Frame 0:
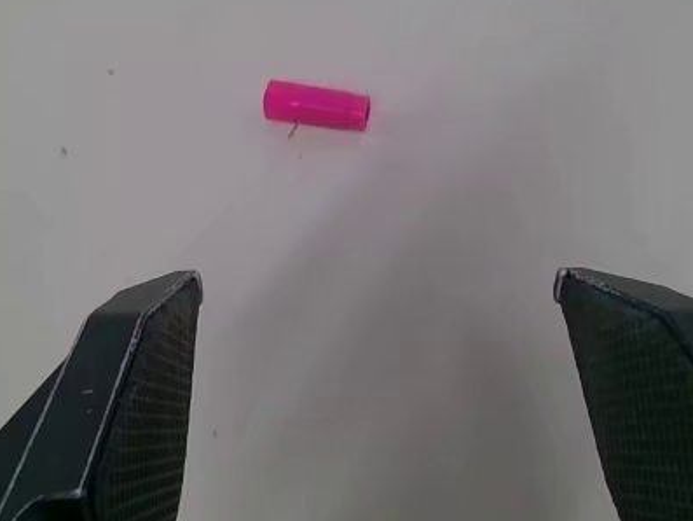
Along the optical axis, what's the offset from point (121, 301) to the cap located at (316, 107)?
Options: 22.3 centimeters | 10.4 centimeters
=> 10.4 centimeters
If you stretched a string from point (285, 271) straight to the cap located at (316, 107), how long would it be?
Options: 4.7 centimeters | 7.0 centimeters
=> 4.7 centimeters
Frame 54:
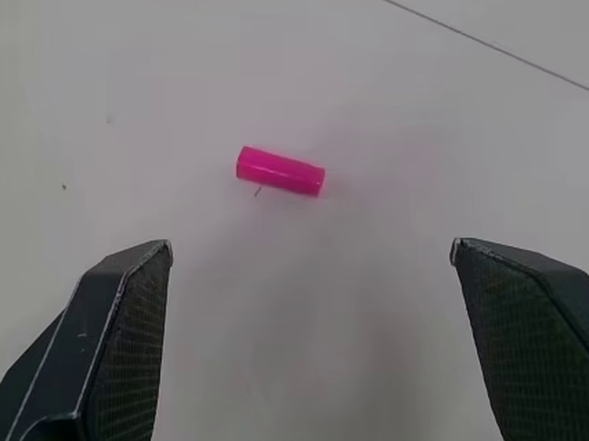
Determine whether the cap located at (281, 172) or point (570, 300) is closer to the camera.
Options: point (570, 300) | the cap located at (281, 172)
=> point (570, 300)
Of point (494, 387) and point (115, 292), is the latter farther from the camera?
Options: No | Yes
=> No
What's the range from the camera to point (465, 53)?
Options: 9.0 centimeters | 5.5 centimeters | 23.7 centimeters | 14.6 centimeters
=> 23.7 centimeters
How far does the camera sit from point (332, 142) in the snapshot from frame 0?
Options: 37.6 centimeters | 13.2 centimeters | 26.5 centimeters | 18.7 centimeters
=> 18.7 centimeters
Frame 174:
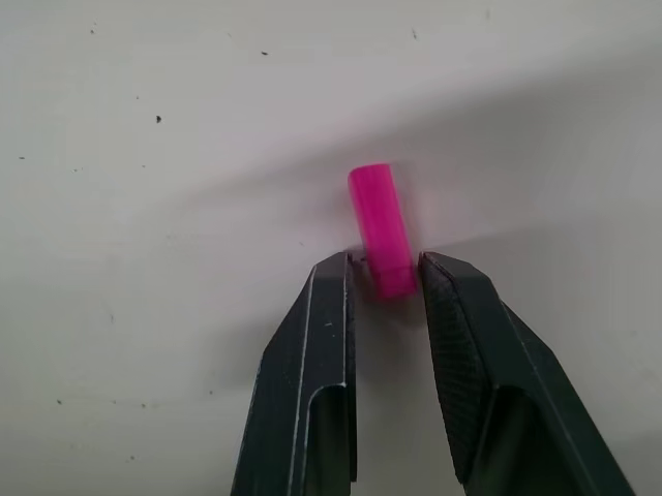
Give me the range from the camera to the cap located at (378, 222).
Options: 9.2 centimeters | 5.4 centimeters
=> 9.2 centimeters
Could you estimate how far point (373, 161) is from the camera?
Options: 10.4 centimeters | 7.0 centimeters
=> 10.4 centimeters
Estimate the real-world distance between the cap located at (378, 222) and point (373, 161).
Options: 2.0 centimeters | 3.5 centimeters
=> 2.0 centimeters
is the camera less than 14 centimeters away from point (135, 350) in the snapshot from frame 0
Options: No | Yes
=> Yes
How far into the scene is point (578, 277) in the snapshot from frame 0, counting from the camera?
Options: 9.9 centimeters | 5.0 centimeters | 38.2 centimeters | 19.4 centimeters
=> 9.9 centimeters
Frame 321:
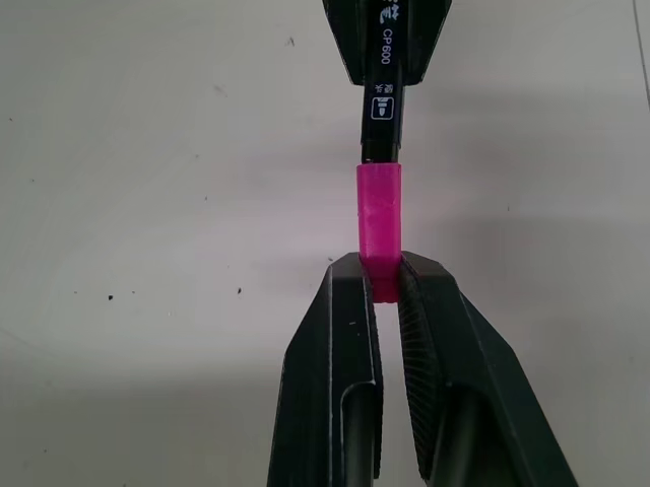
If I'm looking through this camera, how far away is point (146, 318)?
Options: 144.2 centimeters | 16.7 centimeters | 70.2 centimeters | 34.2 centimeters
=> 16.7 centimeters
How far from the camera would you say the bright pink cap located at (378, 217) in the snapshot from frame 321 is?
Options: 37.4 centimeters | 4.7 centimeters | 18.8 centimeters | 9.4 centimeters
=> 9.4 centimeters
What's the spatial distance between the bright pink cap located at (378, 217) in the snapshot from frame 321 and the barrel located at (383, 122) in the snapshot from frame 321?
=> 2.3 centimeters
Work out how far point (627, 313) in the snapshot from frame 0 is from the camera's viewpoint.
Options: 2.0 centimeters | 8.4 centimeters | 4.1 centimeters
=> 8.4 centimeters
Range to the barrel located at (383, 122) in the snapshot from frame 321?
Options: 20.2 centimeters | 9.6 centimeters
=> 9.6 centimeters
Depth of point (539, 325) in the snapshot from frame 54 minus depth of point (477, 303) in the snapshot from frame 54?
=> -2.2 centimeters
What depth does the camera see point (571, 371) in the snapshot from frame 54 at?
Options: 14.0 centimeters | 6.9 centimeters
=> 6.9 centimeters
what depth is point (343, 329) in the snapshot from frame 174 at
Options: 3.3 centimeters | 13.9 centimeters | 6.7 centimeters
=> 6.7 centimeters
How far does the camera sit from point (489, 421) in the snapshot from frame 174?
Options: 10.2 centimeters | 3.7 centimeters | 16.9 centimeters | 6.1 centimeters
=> 6.1 centimeters
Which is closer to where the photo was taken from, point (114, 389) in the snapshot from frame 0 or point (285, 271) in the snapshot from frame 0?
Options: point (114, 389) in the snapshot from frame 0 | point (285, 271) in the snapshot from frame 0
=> point (114, 389) in the snapshot from frame 0
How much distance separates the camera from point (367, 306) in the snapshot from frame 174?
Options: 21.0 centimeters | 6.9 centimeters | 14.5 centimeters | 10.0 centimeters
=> 10.0 centimeters
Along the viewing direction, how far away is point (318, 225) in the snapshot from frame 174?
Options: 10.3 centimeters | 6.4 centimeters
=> 10.3 centimeters
